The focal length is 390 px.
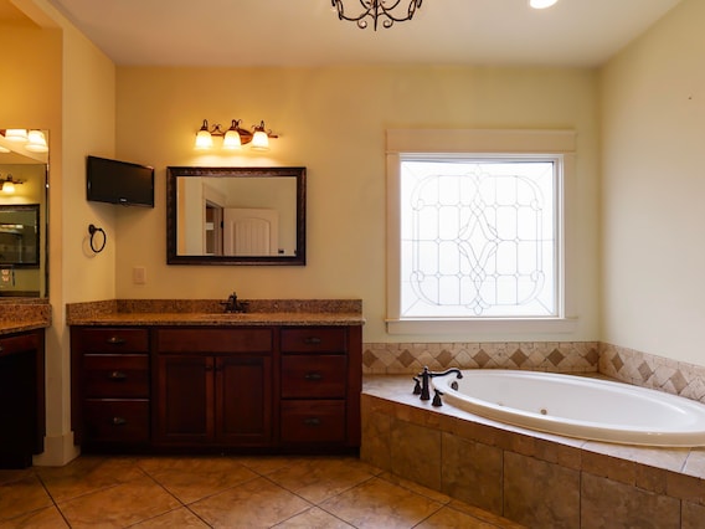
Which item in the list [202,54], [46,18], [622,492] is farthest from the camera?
[202,54]

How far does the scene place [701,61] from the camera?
206 centimetres

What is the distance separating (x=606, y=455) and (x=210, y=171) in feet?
9.03

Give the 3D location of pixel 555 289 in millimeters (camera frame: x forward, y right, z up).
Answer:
(2906, 1488, -187)

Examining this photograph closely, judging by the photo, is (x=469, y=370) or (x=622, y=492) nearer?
(x=622, y=492)

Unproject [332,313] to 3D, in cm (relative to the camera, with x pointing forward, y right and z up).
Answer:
(276, -14, -34)

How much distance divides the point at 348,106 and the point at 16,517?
2.93 meters

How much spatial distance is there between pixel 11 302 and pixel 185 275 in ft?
3.17

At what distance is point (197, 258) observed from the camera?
2.80 metres

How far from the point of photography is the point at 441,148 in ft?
9.22

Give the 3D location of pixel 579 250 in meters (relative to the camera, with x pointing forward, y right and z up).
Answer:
(2.85, 1.63, 0.10)

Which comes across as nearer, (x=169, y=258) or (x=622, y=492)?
(x=622, y=492)

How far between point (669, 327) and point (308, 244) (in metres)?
2.26

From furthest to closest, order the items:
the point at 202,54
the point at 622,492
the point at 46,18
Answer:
the point at 202,54 → the point at 46,18 → the point at 622,492

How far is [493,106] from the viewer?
9.31 ft

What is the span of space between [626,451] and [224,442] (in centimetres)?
204

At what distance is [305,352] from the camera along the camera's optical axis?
2369 millimetres

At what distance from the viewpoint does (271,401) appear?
2358 millimetres

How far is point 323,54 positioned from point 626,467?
9.07 ft

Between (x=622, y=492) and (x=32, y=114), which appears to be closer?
(x=622, y=492)

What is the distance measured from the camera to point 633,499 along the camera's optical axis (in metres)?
1.50

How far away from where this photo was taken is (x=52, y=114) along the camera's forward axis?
2303 millimetres

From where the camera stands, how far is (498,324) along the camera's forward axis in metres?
2.83
